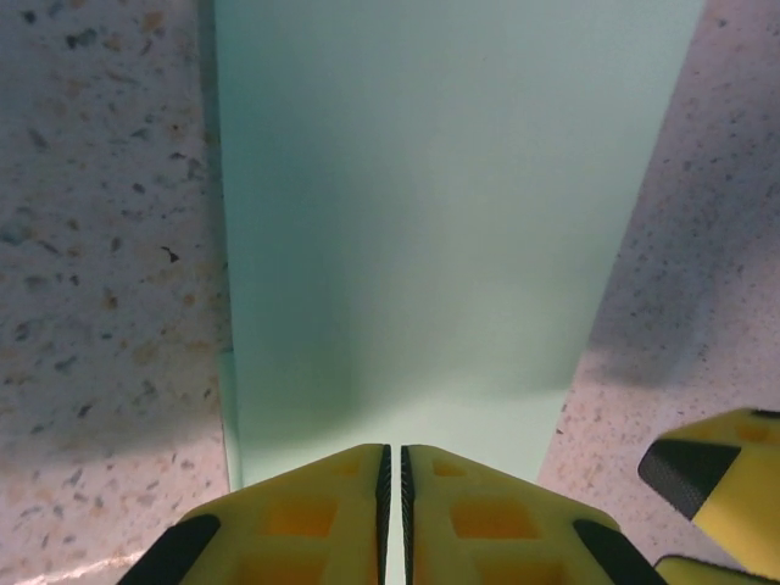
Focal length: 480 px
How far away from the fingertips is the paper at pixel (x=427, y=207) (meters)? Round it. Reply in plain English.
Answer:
My estimate: 0.05 m.
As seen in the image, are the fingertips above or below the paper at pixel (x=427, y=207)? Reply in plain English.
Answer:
The fingertips appear below the paper at pixel (x=427, y=207) in the image.
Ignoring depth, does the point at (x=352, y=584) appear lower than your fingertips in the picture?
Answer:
Yes.
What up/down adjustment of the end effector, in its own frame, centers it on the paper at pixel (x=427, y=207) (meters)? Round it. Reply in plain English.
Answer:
Go 0.04 m up.
